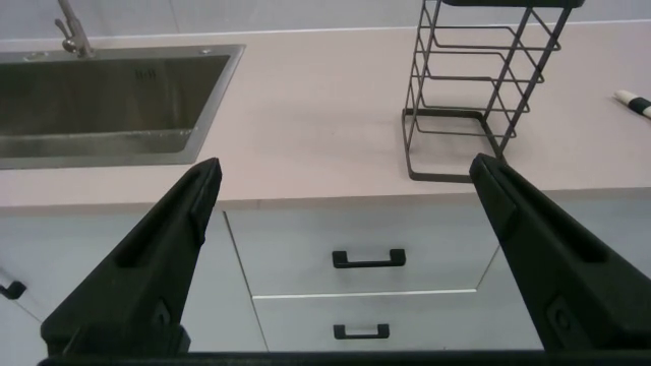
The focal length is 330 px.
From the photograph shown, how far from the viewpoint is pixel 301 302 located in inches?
22.08

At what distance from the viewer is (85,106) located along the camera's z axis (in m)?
0.76

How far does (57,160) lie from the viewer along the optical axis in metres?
0.44

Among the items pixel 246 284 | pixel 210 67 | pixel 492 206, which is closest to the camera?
pixel 492 206

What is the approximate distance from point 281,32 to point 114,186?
0.57 metres

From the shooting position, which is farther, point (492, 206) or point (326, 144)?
point (326, 144)

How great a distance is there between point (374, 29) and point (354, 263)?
0.57m

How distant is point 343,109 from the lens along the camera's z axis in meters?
0.50

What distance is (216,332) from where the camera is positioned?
638 mm

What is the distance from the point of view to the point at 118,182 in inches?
15.48

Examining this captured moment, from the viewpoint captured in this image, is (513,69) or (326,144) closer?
(326,144)

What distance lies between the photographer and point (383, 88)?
54.3cm

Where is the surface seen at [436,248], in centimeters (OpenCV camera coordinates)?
(16.2, 8.5, 46.3)

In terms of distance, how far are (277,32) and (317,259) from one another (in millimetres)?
582

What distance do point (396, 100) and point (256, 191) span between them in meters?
0.28

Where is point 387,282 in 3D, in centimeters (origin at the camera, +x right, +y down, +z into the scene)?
(10.5, 15.0, 52.8)

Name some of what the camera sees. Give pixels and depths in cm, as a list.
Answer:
- drawers (366, 258): 47.7 cm

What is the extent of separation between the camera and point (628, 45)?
637mm
